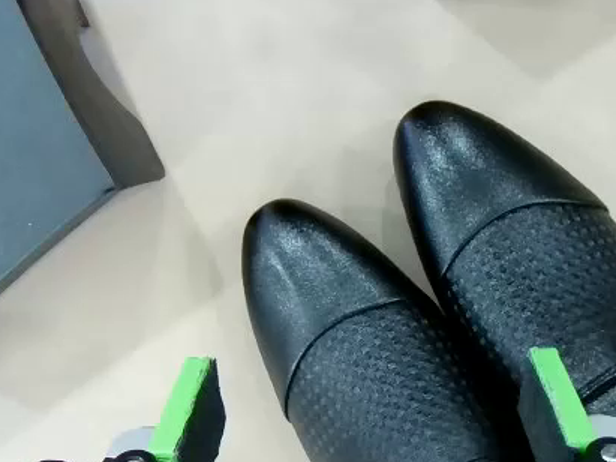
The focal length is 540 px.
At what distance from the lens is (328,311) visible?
210mm

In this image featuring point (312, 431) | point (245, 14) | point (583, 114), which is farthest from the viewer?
point (245, 14)

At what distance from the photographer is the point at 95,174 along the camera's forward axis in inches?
8.58

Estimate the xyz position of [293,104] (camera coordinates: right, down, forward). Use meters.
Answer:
(-0.008, -0.064, 0.270)

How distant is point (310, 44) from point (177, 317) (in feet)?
0.51

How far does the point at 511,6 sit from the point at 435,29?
0.140ft

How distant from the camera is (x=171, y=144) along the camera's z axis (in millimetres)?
283

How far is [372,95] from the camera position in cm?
26.1

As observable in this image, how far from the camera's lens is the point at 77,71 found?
0.813 feet

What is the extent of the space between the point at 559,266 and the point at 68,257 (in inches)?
10.02

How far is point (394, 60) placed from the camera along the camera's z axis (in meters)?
0.26

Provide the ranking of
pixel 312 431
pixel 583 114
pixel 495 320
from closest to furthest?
pixel 495 320, pixel 312 431, pixel 583 114

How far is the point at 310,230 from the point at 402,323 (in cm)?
5.4

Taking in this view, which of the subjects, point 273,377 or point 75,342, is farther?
point 75,342

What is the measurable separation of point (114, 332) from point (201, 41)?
16.6cm

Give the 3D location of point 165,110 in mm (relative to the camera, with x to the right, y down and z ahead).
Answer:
(-79, -65, 286)

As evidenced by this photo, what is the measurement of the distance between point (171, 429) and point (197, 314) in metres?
0.16

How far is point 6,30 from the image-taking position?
216mm

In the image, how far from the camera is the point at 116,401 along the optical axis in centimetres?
27.8

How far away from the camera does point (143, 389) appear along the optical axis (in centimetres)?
27.5

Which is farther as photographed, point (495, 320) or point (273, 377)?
point (273, 377)

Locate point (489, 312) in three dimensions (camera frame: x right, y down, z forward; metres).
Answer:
(0.066, 0.030, 0.189)

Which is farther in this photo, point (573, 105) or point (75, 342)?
point (75, 342)
